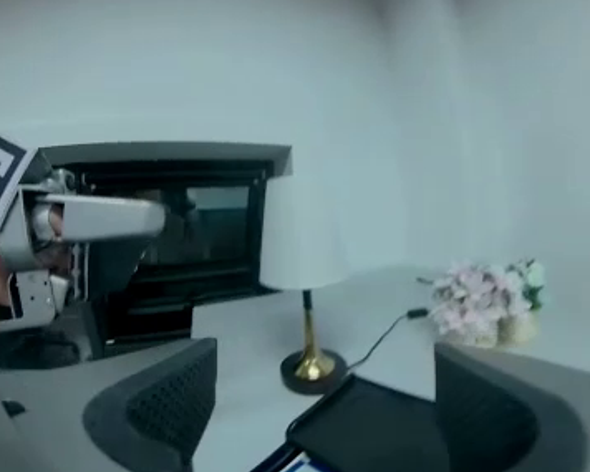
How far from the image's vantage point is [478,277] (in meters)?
0.393

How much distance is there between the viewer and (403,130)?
1123 millimetres

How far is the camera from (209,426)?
325 millimetres

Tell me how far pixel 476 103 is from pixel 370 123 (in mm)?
500

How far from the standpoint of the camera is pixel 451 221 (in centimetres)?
94.6

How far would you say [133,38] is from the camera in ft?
2.417

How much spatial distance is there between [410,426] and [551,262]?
3.279 feet

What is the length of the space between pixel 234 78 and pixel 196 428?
1.083 meters

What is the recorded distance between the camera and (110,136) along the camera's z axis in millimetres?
735

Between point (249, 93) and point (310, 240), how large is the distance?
819 millimetres

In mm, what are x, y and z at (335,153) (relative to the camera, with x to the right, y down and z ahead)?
(174, -362, 1042)

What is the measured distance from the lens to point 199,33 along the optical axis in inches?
32.27

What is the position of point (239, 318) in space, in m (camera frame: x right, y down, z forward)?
(-0.170, 0.251, 0.740)

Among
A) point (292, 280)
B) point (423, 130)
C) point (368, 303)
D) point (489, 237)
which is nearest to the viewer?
point (292, 280)

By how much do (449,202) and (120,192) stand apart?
1.451m

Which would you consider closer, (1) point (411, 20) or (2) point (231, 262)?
(1) point (411, 20)

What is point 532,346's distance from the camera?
0.376 metres

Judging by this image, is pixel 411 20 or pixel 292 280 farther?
pixel 411 20

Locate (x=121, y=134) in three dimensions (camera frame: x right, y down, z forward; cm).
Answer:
(-60.8, -34.1, 74.9)

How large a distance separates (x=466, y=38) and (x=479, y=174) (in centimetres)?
69.8

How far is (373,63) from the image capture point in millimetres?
1095

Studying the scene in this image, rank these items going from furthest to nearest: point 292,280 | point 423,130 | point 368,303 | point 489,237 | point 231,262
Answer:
point 231,262 → point 423,130 → point 489,237 → point 368,303 → point 292,280
